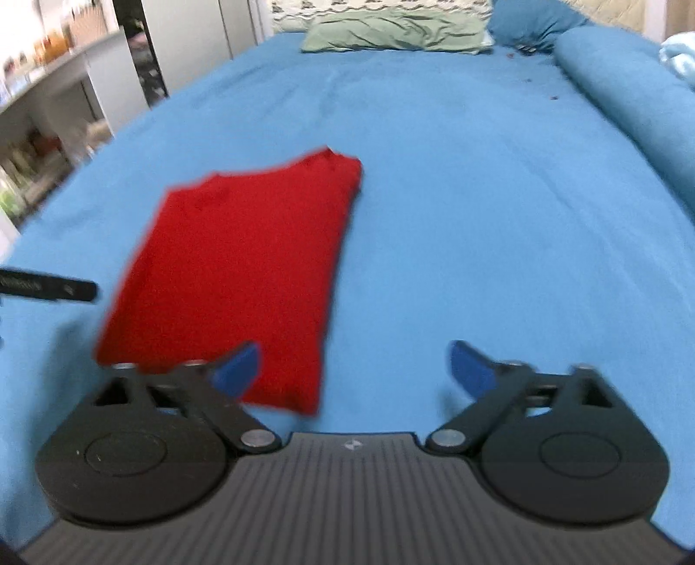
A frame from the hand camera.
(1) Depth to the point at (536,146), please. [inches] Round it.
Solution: It's about 18 in away.
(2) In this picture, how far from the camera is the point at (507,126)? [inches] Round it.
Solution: 20 in from the camera.
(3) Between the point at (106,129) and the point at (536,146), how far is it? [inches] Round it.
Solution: That's roughly 43 in.
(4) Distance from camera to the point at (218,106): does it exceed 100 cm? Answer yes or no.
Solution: no
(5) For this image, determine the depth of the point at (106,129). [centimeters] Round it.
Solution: Somewhere near 67 cm.
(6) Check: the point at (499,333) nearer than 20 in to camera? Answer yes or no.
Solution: yes
